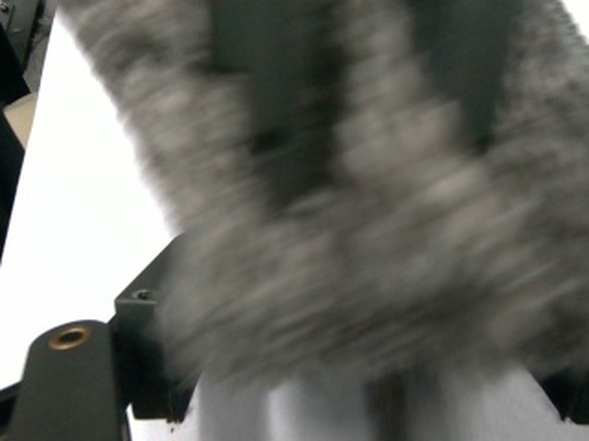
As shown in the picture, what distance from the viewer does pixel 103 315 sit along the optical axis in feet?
0.365

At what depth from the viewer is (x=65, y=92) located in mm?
147

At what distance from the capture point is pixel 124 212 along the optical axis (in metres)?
0.125

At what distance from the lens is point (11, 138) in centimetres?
25.4

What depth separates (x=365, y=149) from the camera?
1.70 inches

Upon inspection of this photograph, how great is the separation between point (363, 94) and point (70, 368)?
49mm

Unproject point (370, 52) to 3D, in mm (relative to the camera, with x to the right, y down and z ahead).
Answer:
(8, -18, 42)

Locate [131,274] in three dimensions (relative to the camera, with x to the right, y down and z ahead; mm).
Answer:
(-46, 15, 116)

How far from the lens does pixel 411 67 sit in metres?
0.042

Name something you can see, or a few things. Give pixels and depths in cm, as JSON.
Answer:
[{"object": "grey fuzzy cloth", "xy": [407, 212], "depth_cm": 4.3}]

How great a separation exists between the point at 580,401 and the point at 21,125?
31.2cm

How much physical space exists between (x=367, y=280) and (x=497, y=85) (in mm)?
26

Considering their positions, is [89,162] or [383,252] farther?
[89,162]

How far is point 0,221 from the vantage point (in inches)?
7.90

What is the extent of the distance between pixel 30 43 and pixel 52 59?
3.830ft

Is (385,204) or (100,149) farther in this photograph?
(100,149)

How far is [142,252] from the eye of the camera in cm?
11.9

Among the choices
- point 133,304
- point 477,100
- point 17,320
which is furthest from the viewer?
point 17,320
